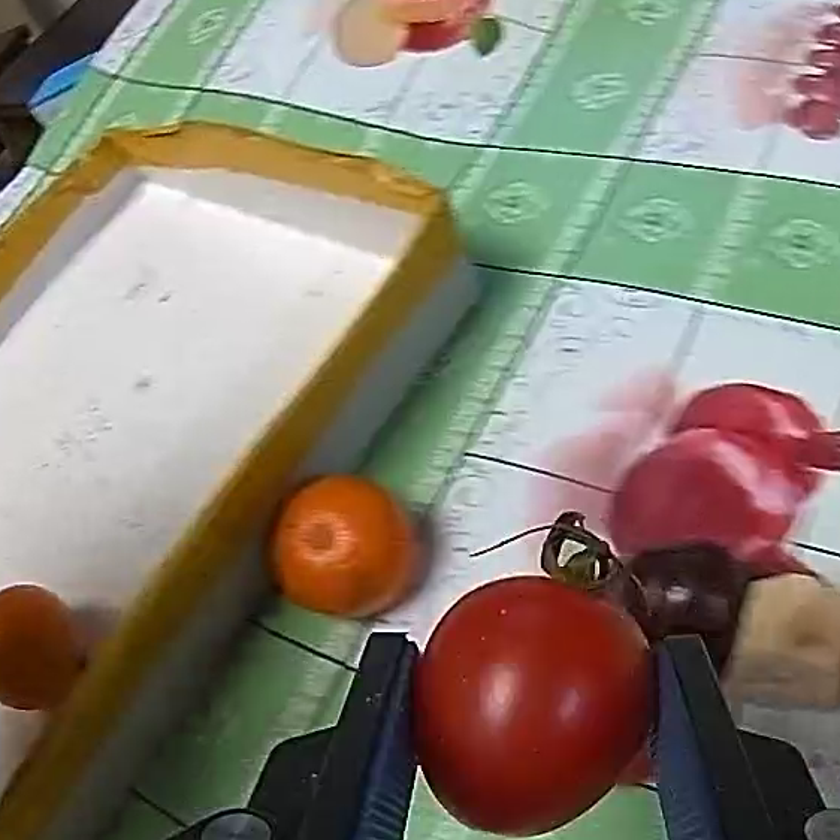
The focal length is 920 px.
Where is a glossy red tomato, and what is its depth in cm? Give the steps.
Pixel: (532, 688)
Endpoints: (414, 705), (650, 705)
Size in pixels = 650 − 414 = 236 px
Physical size ≈ 2.9 cm
Distance from the camera = focal length × physical size / size in pixels = 920 × 2.9 / 236 = 11.3 cm
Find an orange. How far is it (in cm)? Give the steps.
Pixel: (341, 540)
Endpoints: (271, 546), (417, 546)
Size in pixels = 417 − 271 = 146 px
Physical size ≈ 3.7 cm
Distance from the camera = focal length × physical size / size in pixels = 920 × 3.7 / 146 = 23.3 cm
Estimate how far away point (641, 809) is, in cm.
19.0
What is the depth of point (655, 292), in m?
0.273
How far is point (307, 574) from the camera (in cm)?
21.8
